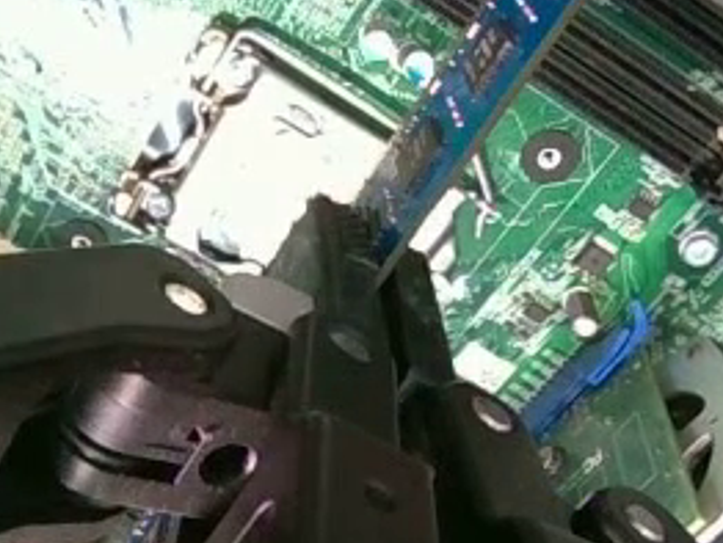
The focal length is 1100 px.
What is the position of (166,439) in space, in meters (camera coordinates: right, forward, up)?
(-0.020, 0.111, -0.017)

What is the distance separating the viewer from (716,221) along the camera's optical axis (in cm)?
24.1

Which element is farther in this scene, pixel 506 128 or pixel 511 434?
pixel 506 128

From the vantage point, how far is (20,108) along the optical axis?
0.778 ft

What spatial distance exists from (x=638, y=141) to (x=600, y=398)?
0.180ft

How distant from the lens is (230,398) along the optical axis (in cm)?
11.7

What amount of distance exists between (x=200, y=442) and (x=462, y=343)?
0.495 ft

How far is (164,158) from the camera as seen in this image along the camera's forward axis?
237 mm

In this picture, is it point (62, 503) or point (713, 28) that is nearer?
point (62, 503)

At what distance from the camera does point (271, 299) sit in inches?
5.42

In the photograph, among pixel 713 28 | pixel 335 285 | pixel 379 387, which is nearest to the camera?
pixel 379 387

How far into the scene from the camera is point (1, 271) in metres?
0.101

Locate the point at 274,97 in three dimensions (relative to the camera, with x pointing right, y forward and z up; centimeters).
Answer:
(-1.8, 22.8, 3.6)

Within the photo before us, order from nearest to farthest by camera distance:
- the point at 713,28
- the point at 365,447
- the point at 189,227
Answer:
1. the point at 365,447
2. the point at 713,28
3. the point at 189,227

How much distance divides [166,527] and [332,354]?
0.088 feet

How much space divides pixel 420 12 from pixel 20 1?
0.082m

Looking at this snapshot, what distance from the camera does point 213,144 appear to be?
234 mm

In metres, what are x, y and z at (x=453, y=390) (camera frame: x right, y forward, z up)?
(0.011, 0.132, -0.014)

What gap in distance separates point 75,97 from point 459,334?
4.00 inches

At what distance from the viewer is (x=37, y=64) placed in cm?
23.2

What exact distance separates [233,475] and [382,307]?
46 millimetres

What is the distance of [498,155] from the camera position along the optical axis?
237 mm

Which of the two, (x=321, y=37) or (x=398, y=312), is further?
(x=321, y=37)
